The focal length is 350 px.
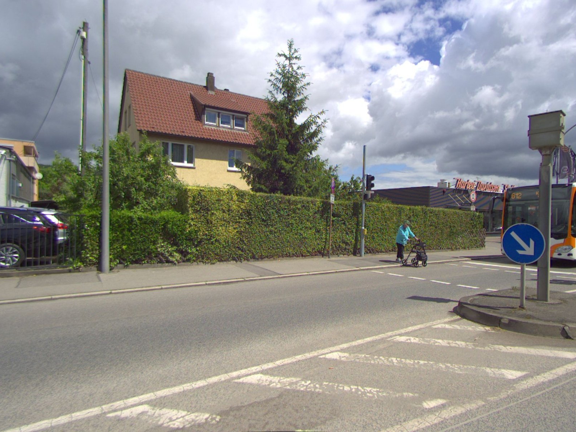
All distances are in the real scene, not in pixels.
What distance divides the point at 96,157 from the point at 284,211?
5.88 metres

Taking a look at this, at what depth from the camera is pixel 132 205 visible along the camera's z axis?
9439 mm

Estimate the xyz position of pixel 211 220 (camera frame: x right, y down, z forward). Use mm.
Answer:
(-2282, 142, 10600)

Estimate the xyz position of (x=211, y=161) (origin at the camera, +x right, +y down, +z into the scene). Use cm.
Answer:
(-524, -357, 2417)

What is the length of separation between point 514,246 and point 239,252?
7728mm

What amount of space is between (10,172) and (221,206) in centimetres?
2405

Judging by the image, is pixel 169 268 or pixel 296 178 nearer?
pixel 169 268

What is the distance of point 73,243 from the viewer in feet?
30.4

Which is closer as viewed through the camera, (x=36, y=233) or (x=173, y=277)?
(x=173, y=277)

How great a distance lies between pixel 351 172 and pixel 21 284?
22.7 metres

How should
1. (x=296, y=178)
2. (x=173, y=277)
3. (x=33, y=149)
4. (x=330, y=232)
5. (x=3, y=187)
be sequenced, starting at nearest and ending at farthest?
1. (x=173, y=277)
2. (x=330, y=232)
3. (x=296, y=178)
4. (x=3, y=187)
5. (x=33, y=149)

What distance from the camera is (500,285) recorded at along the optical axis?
8132mm

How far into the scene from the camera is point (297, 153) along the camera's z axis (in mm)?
14885

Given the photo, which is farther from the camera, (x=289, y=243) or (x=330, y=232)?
(x=330, y=232)

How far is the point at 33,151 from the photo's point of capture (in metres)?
52.7

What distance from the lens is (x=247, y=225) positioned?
37.0ft

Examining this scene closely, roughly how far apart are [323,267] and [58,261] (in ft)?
22.8

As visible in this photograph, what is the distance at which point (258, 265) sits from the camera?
33.7 ft

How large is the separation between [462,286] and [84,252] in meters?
8.99

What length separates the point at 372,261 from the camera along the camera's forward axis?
1197 cm

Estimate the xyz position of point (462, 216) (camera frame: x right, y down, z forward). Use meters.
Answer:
(9.13, 0.02, 18.50)

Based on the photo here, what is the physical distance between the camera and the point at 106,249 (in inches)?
358

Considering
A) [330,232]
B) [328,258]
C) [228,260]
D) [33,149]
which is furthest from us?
[33,149]
